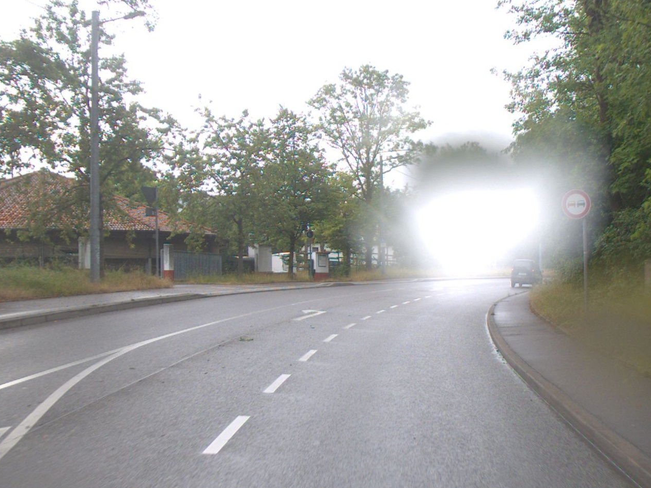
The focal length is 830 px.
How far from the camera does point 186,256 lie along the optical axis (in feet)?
139

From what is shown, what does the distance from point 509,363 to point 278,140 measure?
36163 mm

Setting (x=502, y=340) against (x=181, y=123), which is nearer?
(x=502, y=340)

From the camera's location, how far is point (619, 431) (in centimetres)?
688

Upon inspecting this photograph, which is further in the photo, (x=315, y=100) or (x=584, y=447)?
(x=315, y=100)

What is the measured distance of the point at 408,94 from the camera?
214 feet

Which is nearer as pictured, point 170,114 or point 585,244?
point 585,244

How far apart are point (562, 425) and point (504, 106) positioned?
1402 inches

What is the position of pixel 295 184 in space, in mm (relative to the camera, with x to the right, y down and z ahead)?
(-1636, -3093, 45931)

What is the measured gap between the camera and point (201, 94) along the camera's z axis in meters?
42.5

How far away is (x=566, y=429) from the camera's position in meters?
7.56

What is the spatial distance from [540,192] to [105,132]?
1482 cm

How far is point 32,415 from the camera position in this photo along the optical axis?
26.2 ft

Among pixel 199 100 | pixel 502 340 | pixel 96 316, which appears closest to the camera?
pixel 502 340

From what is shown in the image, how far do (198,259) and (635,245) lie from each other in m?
29.2

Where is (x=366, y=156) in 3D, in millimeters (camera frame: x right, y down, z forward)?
(3153, -6458, 64708)

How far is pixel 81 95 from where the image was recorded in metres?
24.7

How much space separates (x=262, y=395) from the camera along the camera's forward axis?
929 cm

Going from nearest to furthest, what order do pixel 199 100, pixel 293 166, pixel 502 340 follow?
pixel 502 340
pixel 199 100
pixel 293 166

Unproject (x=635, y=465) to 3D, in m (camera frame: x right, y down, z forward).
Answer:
(2.30, 1.57, 6.04)

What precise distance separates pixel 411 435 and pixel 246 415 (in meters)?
1.72

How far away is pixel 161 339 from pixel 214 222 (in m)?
25.3

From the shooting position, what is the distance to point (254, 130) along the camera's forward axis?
41495 millimetres
